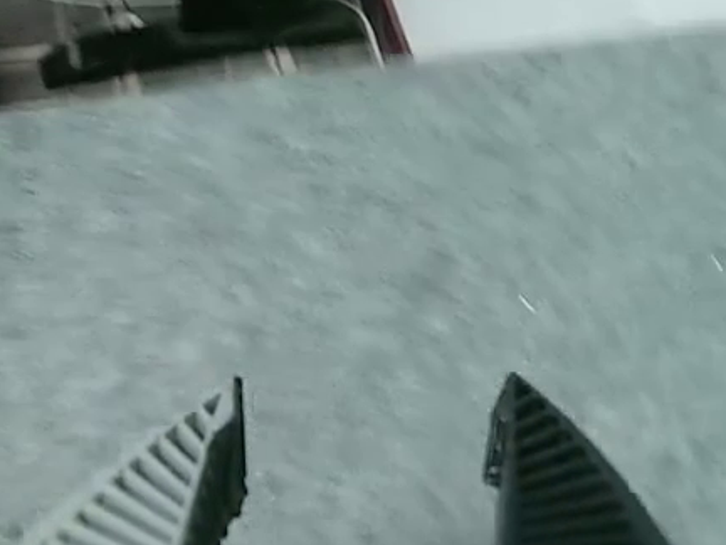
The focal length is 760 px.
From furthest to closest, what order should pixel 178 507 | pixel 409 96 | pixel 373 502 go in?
pixel 409 96 → pixel 373 502 → pixel 178 507

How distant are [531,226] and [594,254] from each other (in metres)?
0.026

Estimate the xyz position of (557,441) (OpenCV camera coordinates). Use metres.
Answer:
(0.028, 0.024, 0.110)

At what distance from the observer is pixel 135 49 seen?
4.146 feet

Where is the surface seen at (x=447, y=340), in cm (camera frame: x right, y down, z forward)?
(3.0, 2.5, 27.3)

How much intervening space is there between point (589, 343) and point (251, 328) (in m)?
0.123

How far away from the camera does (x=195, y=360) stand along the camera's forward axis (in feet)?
0.842

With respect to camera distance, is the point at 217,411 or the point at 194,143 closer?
the point at 217,411

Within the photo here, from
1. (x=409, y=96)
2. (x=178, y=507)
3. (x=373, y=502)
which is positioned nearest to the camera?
(x=178, y=507)

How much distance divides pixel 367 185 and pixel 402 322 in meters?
0.056

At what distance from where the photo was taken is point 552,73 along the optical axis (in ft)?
1.081

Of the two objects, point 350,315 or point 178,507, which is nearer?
point 178,507

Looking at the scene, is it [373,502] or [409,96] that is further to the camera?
[409,96]

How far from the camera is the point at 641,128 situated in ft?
1.070

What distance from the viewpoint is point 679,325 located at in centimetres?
29.2

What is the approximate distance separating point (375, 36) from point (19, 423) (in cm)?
124.2

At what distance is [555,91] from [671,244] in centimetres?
7.9

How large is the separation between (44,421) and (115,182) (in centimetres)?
9.0

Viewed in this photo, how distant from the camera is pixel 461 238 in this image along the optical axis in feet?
0.954

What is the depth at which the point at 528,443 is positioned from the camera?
0.361ft

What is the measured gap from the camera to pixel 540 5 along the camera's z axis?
0.960 m

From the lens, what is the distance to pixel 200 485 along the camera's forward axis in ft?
0.328

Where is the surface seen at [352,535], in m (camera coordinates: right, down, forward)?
(-0.003, 0.085, 0.241)
